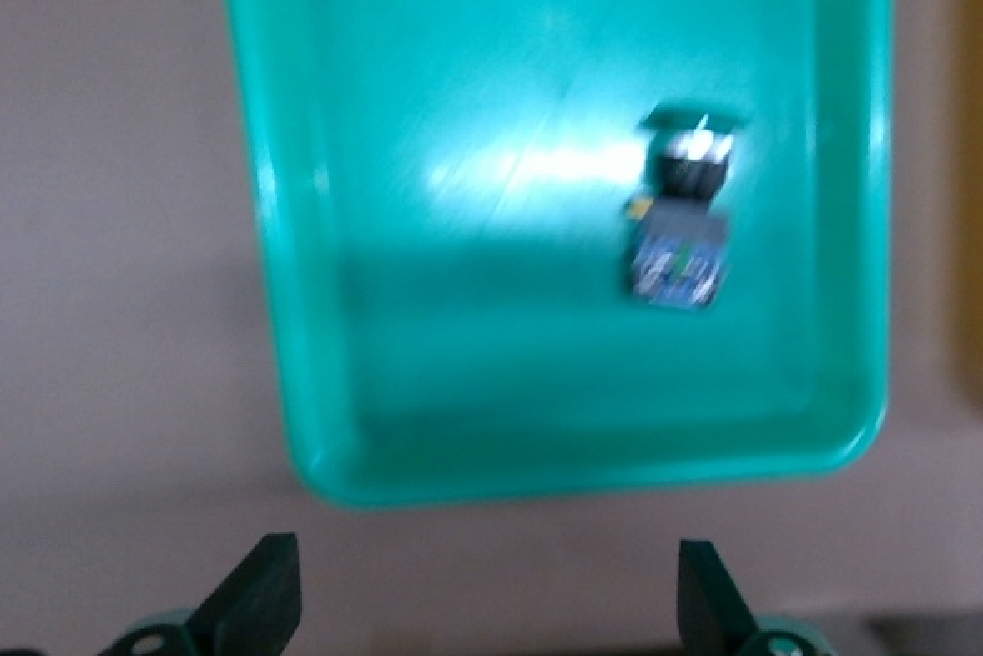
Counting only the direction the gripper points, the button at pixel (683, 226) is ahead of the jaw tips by 0.099 meters.
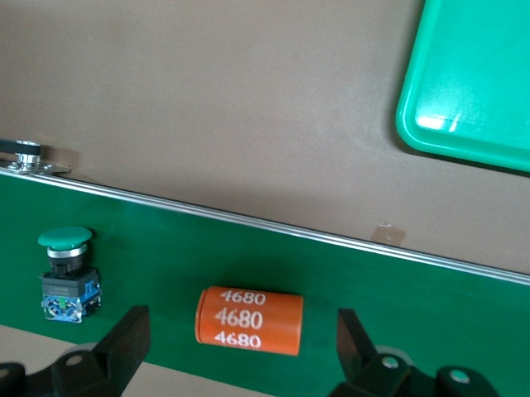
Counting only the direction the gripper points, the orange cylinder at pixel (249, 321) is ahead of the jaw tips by 0.068 meters.
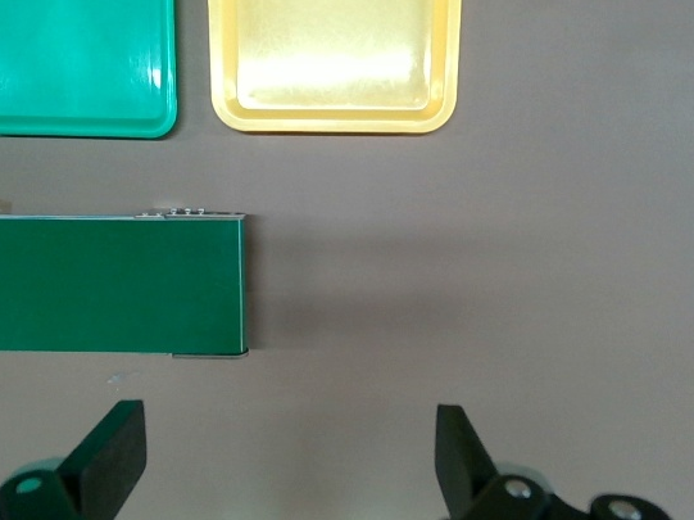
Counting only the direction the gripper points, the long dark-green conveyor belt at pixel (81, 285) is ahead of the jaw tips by 0.369 meters.
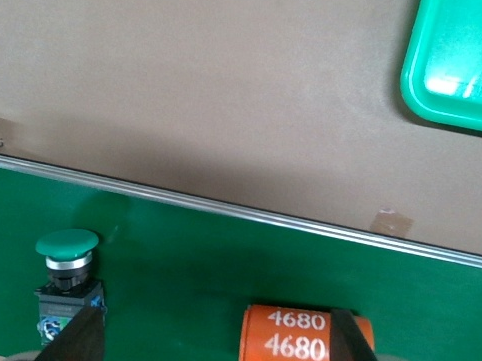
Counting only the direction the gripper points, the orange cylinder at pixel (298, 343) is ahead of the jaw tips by 0.069 meters.
